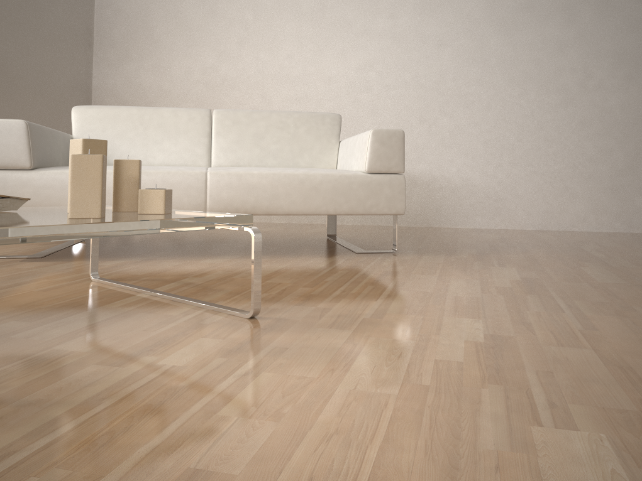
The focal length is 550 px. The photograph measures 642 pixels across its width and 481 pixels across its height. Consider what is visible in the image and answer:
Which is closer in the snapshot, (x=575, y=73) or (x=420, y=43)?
(x=575, y=73)

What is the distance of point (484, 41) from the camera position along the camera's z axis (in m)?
3.97

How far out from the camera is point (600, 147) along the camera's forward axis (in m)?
3.85

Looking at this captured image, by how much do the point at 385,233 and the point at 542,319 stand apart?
7.53ft

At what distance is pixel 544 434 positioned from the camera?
2.55ft

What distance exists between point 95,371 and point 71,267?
50.5 inches

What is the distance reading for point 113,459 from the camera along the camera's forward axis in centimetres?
70

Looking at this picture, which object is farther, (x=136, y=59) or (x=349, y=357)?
(x=136, y=59)

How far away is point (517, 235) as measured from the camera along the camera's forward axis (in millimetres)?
3613

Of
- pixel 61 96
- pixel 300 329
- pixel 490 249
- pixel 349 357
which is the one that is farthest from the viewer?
pixel 61 96

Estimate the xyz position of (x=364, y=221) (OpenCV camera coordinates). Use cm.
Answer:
(34, -15, 435)

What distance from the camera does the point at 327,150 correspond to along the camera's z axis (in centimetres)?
302

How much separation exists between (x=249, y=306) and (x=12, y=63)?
361 cm

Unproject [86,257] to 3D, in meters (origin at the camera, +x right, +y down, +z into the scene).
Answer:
(-1.01, 0.07, 2.41)

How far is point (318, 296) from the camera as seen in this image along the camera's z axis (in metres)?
1.64

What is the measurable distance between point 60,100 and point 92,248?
10.7 ft

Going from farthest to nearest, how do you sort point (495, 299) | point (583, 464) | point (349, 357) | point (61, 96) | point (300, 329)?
point (61, 96) > point (495, 299) > point (300, 329) > point (349, 357) > point (583, 464)

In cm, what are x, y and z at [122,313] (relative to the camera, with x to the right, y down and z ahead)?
(-50, 18, 142)

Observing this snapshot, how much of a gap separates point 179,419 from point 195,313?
0.62 metres

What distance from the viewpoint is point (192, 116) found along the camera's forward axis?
293cm

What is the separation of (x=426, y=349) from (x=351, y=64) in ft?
11.5

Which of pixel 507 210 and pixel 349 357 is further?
pixel 507 210

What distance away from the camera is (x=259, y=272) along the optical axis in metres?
1.36
